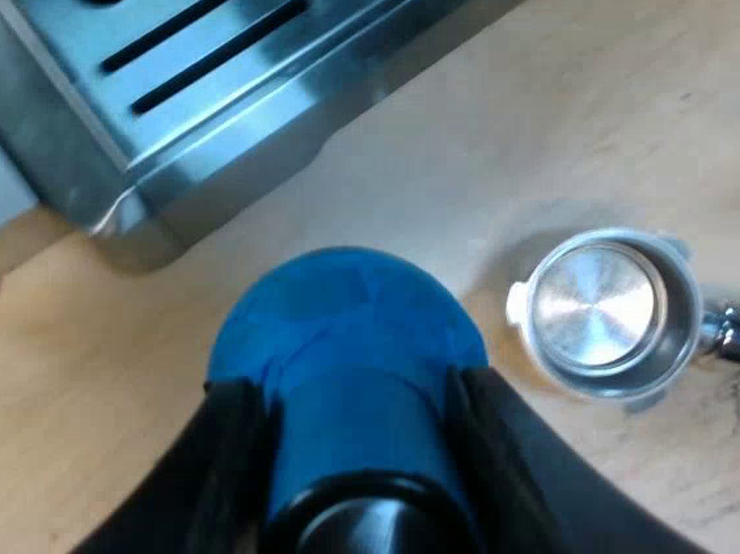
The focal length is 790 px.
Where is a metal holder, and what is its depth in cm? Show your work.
Position in the image: (609, 313)
Endpoints: (557, 382), (691, 264)
Apparent size = sqrt((691 - 557)^2 + (382 - 264)^2) = 179 px
Real size ≈ 5.9 cm
Distance = focal length * real size / apparent size = 790 * 5.9 / 179 = 26.0 cm
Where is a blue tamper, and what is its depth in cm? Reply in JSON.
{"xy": [347, 345], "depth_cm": 12.0}
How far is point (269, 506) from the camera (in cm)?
8.6
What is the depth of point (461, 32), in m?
0.283
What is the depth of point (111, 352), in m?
0.288
